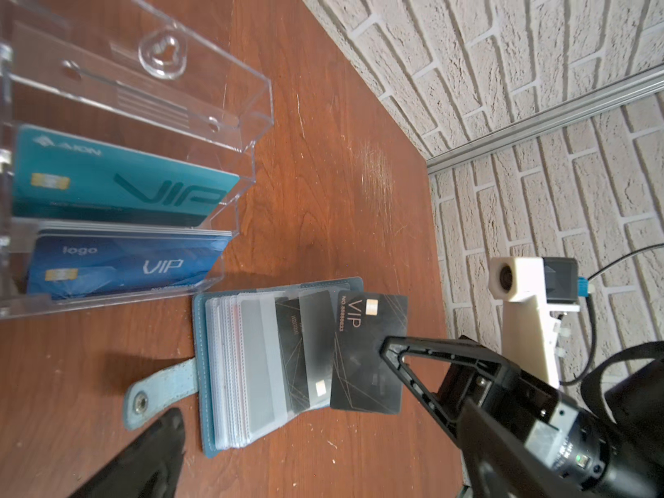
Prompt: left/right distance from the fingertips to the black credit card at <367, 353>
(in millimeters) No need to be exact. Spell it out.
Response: Right: thirty-six millimetres.

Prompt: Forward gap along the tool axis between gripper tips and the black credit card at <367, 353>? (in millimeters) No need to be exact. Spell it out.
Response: One hundred two millimetres.

